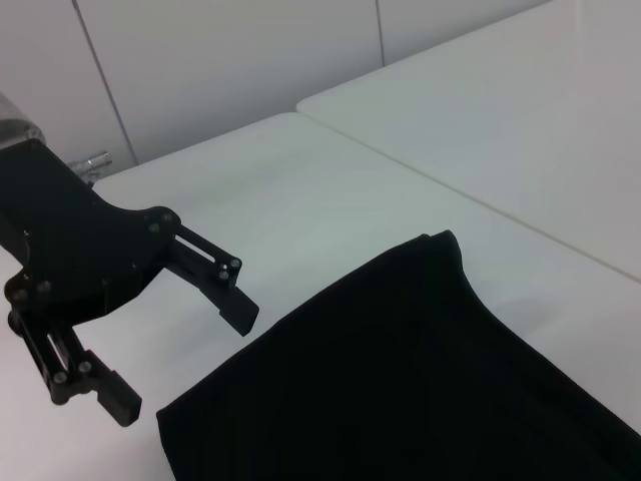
Please tell me the depth of the spot at pixel (309, 32) as seen from the camera. Reply in plain English. Answer: The depth of the spot at pixel (309, 32) is 86.8 centimetres.
From the camera, how far is the spot at pixel (10, 438)? Reply in plain English. Answer: The picture puts the spot at pixel (10, 438) at a depth of 41.7 centimetres.
How far is the spot at pixel (238, 255) from where the picture was taken? Reply in plain English. Answer: The spot at pixel (238, 255) sits 55.7 centimetres from the camera.
